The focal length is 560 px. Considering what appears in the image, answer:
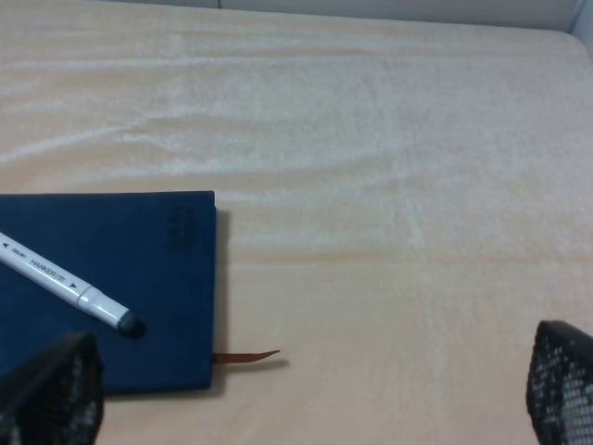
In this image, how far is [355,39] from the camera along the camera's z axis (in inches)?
24.17

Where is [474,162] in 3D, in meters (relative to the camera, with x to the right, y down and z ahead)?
(0.158, -0.054, 0.507)

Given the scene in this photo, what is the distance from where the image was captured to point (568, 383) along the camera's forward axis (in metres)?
0.097

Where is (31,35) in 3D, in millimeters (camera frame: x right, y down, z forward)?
(-273, -192, 584)

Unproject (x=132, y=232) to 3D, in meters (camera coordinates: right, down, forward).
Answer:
(-0.122, 0.007, 0.416)

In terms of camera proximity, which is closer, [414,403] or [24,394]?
[24,394]

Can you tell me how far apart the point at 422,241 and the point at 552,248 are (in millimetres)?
103

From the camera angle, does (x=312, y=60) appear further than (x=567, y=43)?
No

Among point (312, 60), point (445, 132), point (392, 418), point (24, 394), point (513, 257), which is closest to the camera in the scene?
point (24, 394)

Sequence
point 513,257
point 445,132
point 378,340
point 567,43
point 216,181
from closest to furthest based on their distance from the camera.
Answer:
point 378,340
point 513,257
point 216,181
point 445,132
point 567,43

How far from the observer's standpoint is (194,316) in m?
0.378

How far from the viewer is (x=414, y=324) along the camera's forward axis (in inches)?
15.76

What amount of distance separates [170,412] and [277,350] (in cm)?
7.7

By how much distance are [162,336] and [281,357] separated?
7.9 cm

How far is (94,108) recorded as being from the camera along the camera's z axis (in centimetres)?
52.2

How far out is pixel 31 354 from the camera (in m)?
0.355

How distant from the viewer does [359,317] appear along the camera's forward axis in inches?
15.80

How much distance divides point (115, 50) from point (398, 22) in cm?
30.7

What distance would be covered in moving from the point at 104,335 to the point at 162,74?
29.2cm

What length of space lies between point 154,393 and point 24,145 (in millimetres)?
260

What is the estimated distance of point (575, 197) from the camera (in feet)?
1.598

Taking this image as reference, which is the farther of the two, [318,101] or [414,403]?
[318,101]

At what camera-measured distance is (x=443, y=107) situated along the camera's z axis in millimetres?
553
